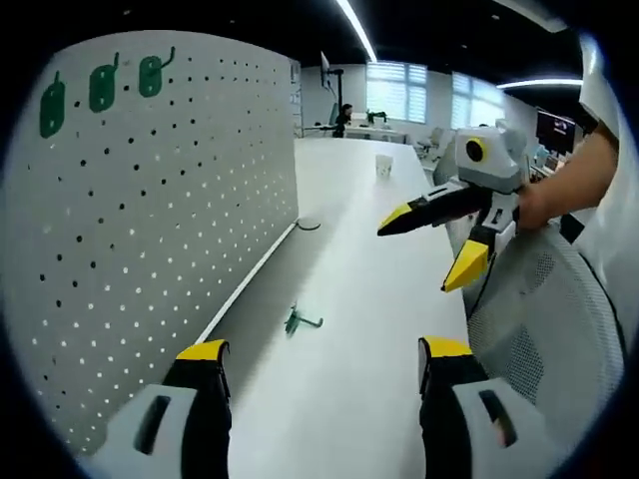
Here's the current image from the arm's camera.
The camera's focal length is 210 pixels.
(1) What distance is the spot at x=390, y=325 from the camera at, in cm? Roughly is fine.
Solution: The spot at x=390, y=325 sits about 26 centimeters away.
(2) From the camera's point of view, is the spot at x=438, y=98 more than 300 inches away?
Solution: no
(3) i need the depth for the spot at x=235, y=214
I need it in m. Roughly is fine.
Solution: Roughly 0.28 meters.
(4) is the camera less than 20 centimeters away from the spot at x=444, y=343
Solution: yes
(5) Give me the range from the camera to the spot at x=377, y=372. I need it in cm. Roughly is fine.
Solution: The depth is 21 centimeters.
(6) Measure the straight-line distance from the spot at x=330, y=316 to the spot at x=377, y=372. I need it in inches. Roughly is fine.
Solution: Looks like 4 inches.
